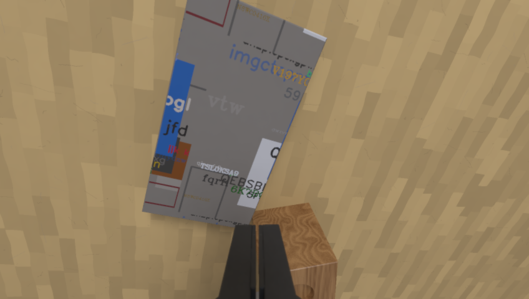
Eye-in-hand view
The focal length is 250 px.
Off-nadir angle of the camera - 27 degrees
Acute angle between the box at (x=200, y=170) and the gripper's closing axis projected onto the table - 70 degrees
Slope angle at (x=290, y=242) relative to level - 90 degrees
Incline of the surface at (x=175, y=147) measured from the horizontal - 0 degrees
